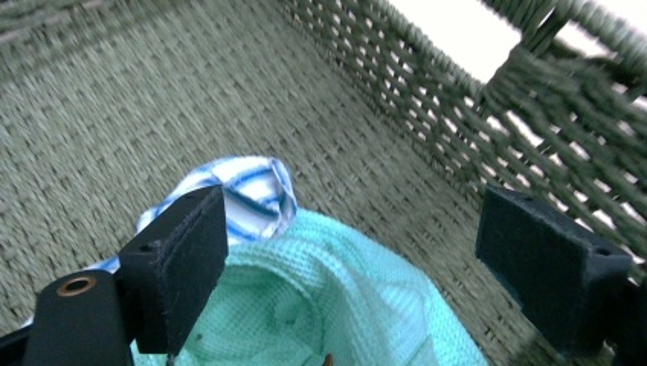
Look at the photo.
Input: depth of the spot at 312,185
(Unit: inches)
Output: It's 7.4 inches away.
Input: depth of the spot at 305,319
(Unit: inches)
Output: It's 5.6 inches away.
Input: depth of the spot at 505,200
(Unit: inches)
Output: It's 3.4 inches away.
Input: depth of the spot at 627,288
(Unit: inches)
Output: It's 2.5 inches away.
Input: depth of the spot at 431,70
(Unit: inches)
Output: It's 6.0 inches away.
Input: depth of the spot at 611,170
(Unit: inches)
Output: It's 4.4 inches away.
